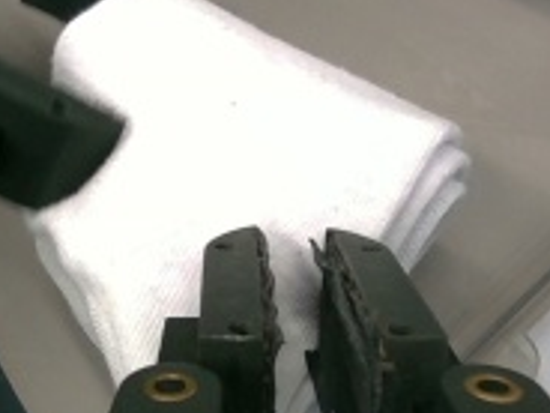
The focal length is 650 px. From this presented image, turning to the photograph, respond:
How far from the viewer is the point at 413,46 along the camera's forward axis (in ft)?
0.60

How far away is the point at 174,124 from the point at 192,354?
0.153ft

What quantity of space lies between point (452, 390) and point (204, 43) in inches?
3.24

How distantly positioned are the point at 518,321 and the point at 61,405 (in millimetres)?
99

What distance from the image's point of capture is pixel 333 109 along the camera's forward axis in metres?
0.10

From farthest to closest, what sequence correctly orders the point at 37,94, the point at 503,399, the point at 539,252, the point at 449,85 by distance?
the point at 449,85 > the point at 539,252 > the point at 37,94 > the point at 503,399

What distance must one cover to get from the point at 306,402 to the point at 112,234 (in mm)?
39

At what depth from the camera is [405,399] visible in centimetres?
7.0

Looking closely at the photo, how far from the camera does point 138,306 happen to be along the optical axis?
0.10m

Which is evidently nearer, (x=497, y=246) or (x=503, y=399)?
(x=503, y=399)

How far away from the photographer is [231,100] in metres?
0.11

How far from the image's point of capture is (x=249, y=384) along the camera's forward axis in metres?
0.07

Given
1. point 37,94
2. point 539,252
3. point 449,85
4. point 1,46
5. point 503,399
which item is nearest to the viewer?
point 503,399

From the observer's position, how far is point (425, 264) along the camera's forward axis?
0.14 m

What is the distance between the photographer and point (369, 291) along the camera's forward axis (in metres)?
0.08

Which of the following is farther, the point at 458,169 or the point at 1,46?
the point at 1,46

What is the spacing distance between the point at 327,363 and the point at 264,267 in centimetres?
1.6

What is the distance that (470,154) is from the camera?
0.520ft

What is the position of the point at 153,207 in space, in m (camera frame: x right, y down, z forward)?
(-0.019, 0.000, 0.101)

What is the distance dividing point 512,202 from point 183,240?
85mm

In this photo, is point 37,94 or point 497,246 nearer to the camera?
point 37,94

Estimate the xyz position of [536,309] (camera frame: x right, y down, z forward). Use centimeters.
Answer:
(5.3, 2.1, 13.5)

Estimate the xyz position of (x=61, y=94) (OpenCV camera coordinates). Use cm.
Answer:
(-3.2, -1.7, 9.6)
